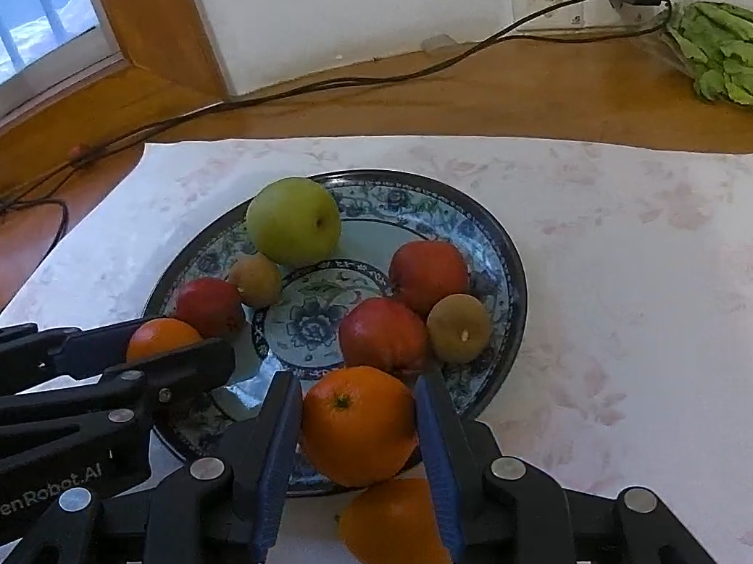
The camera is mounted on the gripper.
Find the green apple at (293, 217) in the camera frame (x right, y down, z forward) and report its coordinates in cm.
-3.1, -2.5, 19.5
